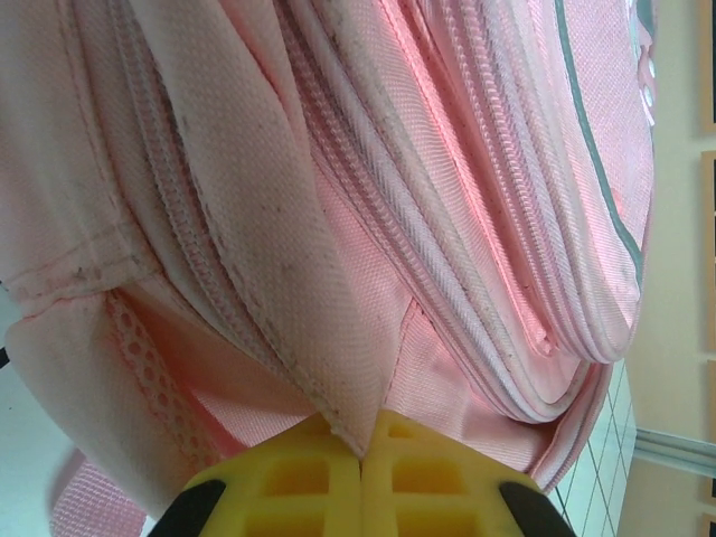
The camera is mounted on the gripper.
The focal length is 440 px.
Q: need distance the point at (698, 130) to the point at (476, 492)
Measure in inches.
A: 22.7 inches.
Q: need distance the point at (618, 492) to the point at (653, 515)
Measure in inches.
A: 5.4 inches.
Q: need distance the point at (354, 497) to the point at (593, 435)
Measure in inches.
A: 24.2 inches.
Q: In this picture, how far from the camera is the point at (476, 492) (inches)?
A: 2.4 inches.
Q: Give the depth of the point at (698, 130) relative to the camera. Measure in inches.
A: 18.7 inches.
Q: Distance from camera to the point at (593, 435): does it exceed 10 inches? (Y/N)
A: Y.
Q: Which one's nearer, the point at (354, 497) or the point at (653, 257)?
A: The point at (354, 497).
Q: What is the depth value of the point at (618, 492) (inches)?
A: 27.2 inches.
